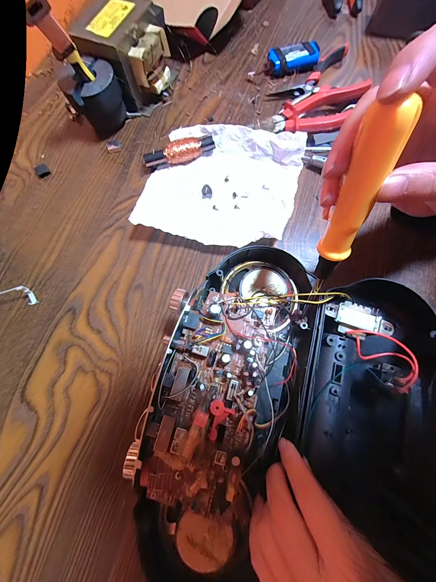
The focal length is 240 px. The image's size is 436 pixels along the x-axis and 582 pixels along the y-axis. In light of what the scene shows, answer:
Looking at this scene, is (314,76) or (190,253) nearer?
(190,253)

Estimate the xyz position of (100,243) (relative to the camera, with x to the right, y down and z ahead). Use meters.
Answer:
(-0.142, -0.057, 0.287)

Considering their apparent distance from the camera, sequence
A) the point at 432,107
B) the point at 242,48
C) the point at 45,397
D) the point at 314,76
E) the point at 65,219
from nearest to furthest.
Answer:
the point at 432,107 → the point at 45,397 → the point at 65,219 → the point at 314,76 → the point at 242,48

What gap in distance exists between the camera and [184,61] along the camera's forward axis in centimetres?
36.8

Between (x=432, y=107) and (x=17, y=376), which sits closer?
(x=432, y=107)

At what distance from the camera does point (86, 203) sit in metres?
0.305

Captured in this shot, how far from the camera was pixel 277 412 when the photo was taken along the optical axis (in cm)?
20.4

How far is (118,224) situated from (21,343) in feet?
0.555

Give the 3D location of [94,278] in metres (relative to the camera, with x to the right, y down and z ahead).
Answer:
(-0.143, -0.014, 0.275)

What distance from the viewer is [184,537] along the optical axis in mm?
166

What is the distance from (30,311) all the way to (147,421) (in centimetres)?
20.1

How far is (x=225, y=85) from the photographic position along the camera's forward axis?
0.353m

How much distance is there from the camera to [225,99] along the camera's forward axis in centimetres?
34.6

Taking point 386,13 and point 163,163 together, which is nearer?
point 163,163

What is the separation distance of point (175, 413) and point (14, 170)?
0.379 meters

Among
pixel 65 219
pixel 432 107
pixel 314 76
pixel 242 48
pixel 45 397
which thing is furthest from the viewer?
pixel 242 48

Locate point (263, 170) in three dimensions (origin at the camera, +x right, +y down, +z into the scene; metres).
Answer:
(0.059, -0.155, 0.306)

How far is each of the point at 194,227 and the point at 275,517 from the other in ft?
0.850

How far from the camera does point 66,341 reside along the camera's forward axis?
0.256 meters

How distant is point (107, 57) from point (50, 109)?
0.128m

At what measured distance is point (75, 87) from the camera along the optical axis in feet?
0.932

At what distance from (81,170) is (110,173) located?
0.042m

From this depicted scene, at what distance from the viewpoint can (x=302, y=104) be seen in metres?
0.312
